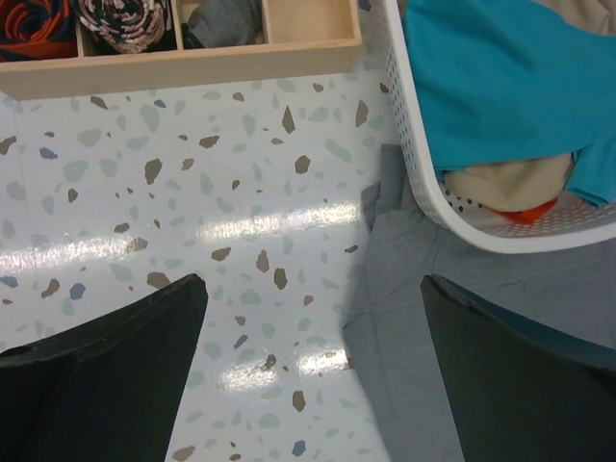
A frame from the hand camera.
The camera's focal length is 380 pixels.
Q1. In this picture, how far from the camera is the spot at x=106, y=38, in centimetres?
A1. About 29.3 centimetres from the camera.

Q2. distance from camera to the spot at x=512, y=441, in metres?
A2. Roughly 0.083 metres from the viewpoint.

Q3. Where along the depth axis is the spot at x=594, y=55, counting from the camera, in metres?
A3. The camera is 0.273 metres from the spot at x=594, y=55.

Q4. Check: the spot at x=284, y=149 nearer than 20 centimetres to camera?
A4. no

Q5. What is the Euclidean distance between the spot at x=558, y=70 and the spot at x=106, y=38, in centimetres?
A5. They're about 34.6 centimetres apart.

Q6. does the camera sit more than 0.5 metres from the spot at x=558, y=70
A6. no

